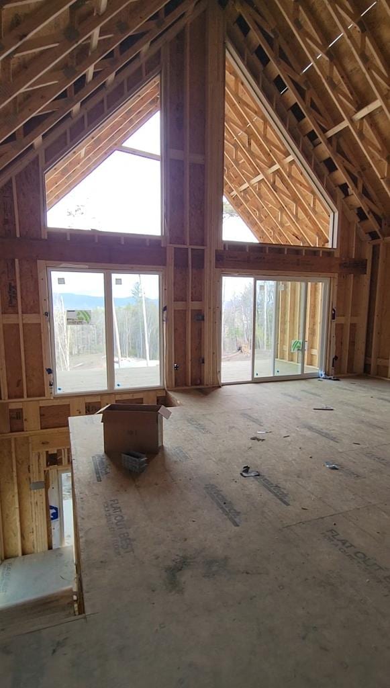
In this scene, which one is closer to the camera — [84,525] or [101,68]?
[84,525]

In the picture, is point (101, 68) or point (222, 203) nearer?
point (101, 68)

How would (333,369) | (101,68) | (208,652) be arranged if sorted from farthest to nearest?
(333,369), (101,68), (208,652)

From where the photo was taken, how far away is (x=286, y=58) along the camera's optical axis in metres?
6.31

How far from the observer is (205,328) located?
21.1 feet

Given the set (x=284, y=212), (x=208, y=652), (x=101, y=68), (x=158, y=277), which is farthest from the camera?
(x=284, y=212)

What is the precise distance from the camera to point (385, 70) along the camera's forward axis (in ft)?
17.5

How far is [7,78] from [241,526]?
14.6ft

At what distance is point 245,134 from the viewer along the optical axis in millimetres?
8422

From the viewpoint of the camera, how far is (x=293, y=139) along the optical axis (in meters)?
6.87

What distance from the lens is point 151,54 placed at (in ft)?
18.6

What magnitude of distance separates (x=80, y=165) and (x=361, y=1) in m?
5.87

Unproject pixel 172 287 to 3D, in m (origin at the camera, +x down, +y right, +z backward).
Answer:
(-0.99, -0.39, -6.21)

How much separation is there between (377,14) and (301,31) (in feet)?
3.70

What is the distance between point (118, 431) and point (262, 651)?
227 cm

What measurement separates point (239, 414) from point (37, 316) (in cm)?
345

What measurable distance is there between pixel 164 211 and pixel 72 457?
14.3 ft

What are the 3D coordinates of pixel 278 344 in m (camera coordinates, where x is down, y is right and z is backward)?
(0.01, 2.34, -9.88)

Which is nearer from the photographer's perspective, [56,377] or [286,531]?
[286,531]

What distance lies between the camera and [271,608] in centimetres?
177

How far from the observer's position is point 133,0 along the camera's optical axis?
151 inches

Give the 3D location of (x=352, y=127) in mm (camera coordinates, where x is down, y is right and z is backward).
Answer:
(-3792, 2752, -6203)

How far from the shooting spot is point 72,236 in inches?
220
